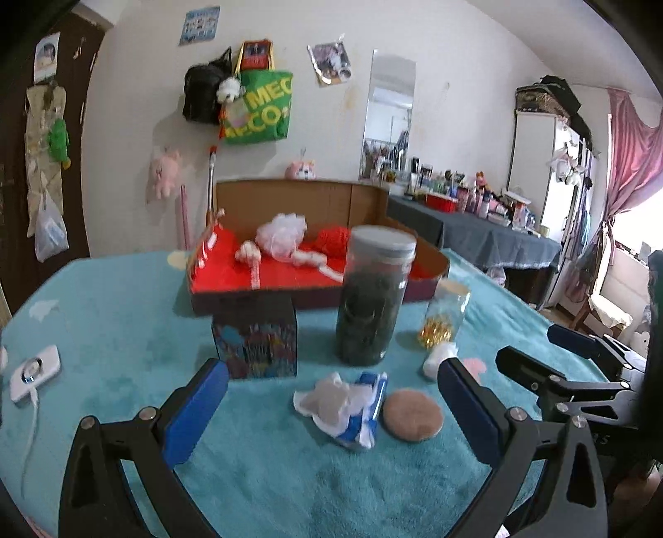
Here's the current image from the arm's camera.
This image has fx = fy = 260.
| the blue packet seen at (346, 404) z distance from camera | 18.1 cm |
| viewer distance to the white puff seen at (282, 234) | 43.2 cm |
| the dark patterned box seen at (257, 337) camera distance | 19.2 cm |
